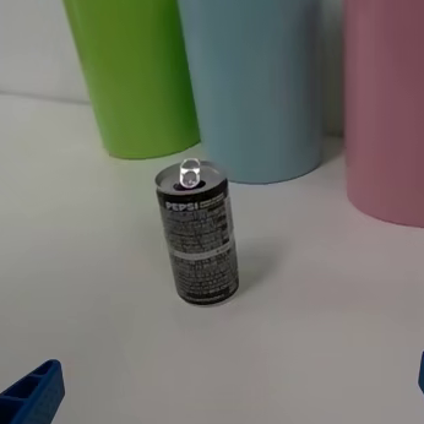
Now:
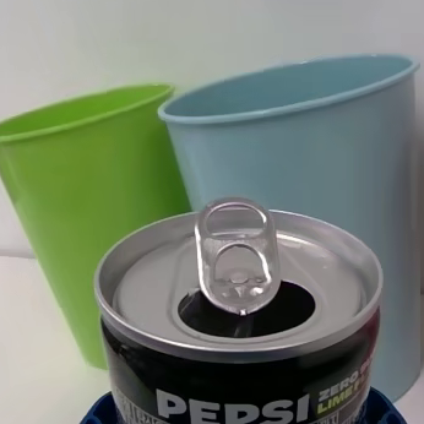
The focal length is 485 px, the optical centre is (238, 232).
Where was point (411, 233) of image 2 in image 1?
[312, 66]
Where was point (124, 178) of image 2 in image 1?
[145, 19]
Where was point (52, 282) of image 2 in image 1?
[91, 91]
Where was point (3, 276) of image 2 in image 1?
[49, 112]
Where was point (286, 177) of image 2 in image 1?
[233, 12]
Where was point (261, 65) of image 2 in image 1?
out of view
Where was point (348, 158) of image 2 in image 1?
[270, 5]
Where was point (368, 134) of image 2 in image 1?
out of view
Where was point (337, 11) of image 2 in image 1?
out of view
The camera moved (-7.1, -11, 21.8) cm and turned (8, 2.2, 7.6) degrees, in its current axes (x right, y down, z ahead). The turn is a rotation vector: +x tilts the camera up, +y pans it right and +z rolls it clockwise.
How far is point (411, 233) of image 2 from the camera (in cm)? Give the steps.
Same point in image 1: (312, 66)
Lens distortion: small
With the camera's turn undone = (312, 66) rotated by (-8, -2.2, -7.6) degrees = (273, 132)
Shift in x = 273 − 411 = -138 px
Pixels from centre = 273 − 238 = 35 px
Depth = (focal length × move right − pixels from centre × move ahead) ÷ shift = (485 × (-7.1) − 35 × 21.8) ÷ (-138) = (-3443.5 − 763) ÷ (-138) = -4206.5 ÷ (-138) = 30.5 cm
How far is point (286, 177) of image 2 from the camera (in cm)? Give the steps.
Same point in image 1: (233, 12)
Lens distortion: small
With the camera's turn undone = (233, 12) rotated by (-8, -2.2, -7.6) degrees = (192, 92)
Shift in x = 192 − 286 = -94 px
Pixels from centre = 192 − 238 = -46 px
Depth = (focal length × move right − pixels from centre × move ahead) ÷ shift = (485 × (-7.1) − (-46) × 21.8) ÷ (-94) = (-3443.5 − (-1002.8)) ÷ (-94) = -2440.7 ÷ (-94) = 26.0 cm
